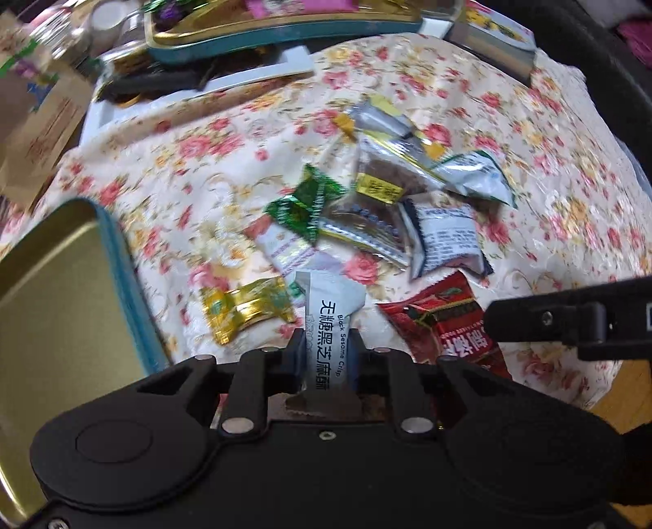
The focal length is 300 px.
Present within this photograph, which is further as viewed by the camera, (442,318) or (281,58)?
(281,58)

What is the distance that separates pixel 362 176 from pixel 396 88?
125 mm

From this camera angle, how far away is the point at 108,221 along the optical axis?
0.534ft

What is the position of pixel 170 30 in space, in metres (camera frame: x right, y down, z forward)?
(-0.133, -0.198, 0.172)

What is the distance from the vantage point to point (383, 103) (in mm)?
216

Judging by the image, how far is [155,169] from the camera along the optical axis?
8.08 inches

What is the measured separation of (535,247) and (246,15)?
1.087ft

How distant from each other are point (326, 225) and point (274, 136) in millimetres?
80

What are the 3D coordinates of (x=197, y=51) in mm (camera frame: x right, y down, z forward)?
(-110, -179, 190)

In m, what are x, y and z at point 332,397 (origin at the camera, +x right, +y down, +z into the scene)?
(0.002, 0.060, 0.129)

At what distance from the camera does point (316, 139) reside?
0.204 m

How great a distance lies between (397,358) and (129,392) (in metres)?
0.084

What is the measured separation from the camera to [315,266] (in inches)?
6.90

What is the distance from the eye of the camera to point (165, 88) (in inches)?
8.26

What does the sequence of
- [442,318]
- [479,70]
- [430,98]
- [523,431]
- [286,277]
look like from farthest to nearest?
[479,70] → [430,98] → [286,277] → [442,318] → [523,431]

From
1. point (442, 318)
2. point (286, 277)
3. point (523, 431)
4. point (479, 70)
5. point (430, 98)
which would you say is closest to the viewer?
point (523, 431)

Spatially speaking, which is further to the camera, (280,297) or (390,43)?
(390,43)

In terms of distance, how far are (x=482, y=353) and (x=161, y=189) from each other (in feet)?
0.768

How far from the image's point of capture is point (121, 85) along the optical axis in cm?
20.4

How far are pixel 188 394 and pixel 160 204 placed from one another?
6.62 inches

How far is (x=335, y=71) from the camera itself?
23.5 cm

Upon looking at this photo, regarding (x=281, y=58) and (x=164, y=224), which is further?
(x=281, y=58)

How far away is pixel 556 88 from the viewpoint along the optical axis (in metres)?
0.271
